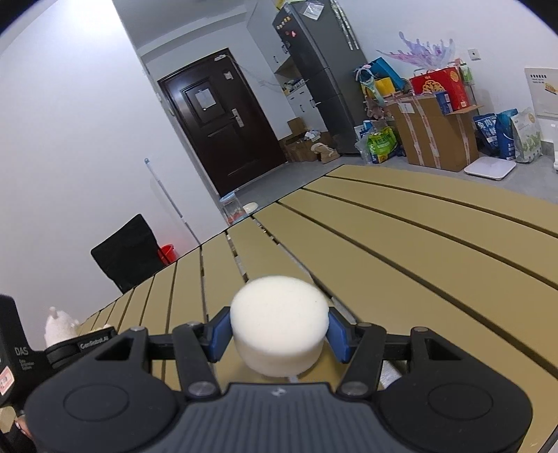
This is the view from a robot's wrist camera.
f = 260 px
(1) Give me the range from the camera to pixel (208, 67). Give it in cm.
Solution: Approx. 307 centimeters.
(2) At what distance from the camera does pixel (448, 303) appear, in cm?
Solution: Approx. 14 centimeters.
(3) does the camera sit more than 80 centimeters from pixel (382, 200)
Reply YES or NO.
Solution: NO.
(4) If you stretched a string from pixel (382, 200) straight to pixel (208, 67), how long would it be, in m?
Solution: Approx. 4.06 meters.
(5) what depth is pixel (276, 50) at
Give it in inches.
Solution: Approx. 110 inches.
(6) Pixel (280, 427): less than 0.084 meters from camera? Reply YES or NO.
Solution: YES.
